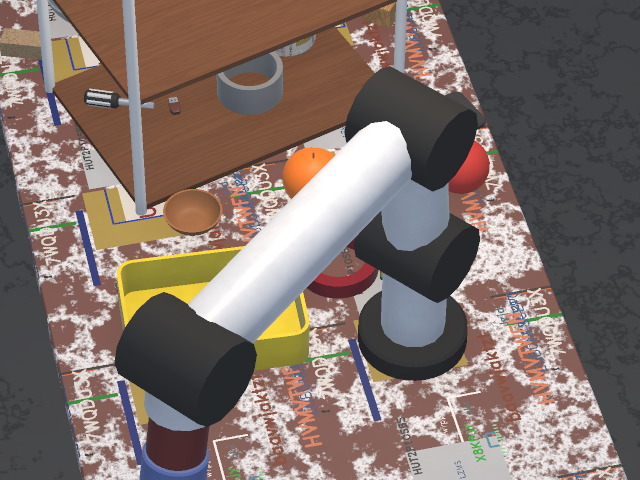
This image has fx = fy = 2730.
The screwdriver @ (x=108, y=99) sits 3.77 m from the camera.
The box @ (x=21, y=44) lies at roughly 3.84 m from the camera.
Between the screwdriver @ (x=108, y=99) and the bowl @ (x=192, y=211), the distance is 0.22 m.
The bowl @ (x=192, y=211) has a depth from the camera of 3.66 m.
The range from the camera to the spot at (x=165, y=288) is 3.57 m.
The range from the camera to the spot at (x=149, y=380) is 2.99 m.
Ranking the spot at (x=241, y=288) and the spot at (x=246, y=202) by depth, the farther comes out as the spot at (x=246, y=202).
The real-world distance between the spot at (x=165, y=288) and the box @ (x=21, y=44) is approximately 0.49 m.
